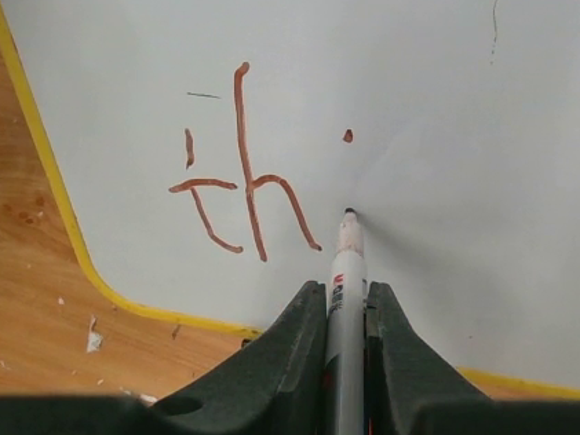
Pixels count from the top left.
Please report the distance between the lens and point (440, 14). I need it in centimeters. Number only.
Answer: 14.7
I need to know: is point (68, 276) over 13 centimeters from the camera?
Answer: yes
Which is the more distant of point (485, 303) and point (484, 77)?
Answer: point (485, 303)
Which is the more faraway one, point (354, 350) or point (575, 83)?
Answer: point (575, 83)
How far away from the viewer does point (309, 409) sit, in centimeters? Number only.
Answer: 9.7
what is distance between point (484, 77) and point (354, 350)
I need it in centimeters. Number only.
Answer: 8.3
